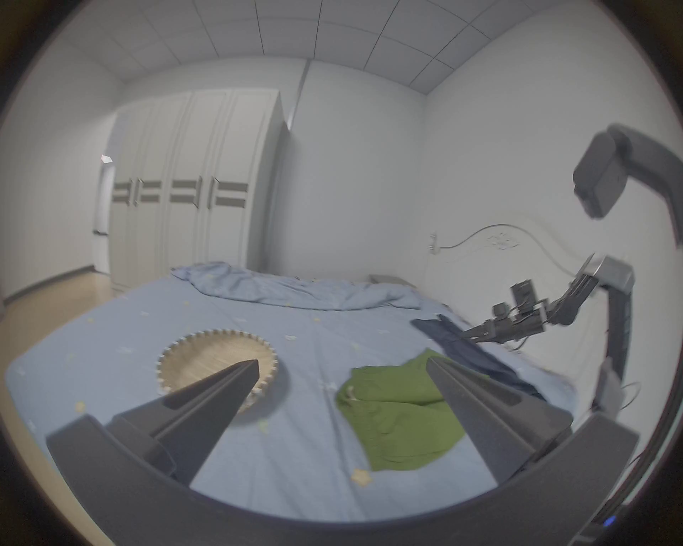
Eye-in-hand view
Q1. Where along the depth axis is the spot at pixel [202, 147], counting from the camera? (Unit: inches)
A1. approx. 40.5 inches

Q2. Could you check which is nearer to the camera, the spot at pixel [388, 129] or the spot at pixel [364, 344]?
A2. the spot at pixel [364, 344]

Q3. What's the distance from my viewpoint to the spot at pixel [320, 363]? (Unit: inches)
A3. approx. 20.6 inches

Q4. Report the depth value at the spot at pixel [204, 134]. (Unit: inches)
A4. approx. 39.4 inches

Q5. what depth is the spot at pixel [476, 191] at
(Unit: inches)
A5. approx. 42.6 inches

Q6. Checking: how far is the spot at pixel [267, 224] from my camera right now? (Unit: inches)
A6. approx. 68.4 inches

